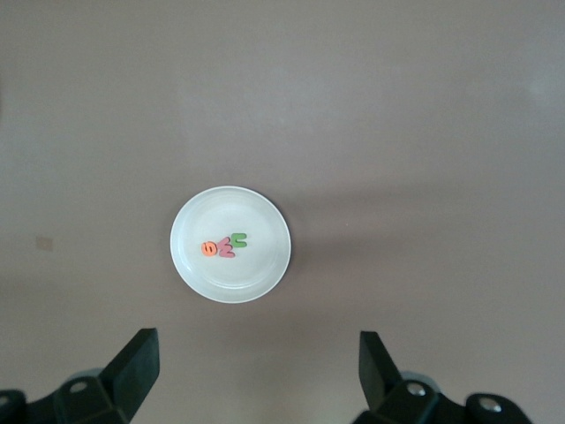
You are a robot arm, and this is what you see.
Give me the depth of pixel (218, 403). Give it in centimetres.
64.2
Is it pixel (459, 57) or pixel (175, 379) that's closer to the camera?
pixel (459, 57)
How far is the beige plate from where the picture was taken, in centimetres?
58.3
